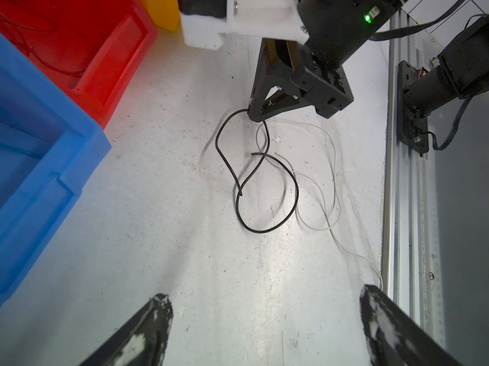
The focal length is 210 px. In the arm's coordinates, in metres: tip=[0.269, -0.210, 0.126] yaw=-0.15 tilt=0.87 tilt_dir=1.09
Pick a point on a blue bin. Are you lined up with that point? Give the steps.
Blue bin: pixel (28, 146)
Where the gripper would land if it went straight down: (211, 280)
Gap right in the picture: about -0.152 m
Gap up in the picture: about 0.095 m
Picture right, in the arm's axes = (cos(yaw), sin(yaw)) = (cos(-0.15), sin(-0.15)) = (0.989, -0.149)
Picture up, in the arm's axes = (-sin(yaw), cos(yaw)) = (0.149, 0.989)
Move = gap right * picture right + gap up * picture up = -0.152 * (0.989, -0.149) + 0.095 * (0.149, 0.989) = (-0.136, 0.117) m
New position = tip + move = (0.269, -0.210) + (-0.136, 0.117) = (0.133, -0.093) m
Length of the move = sqrt((-0.136)^2 + 0.117^2) = 0.179 m
Lined up (within 0.02 m)? 0.179 >= 0.02, so no
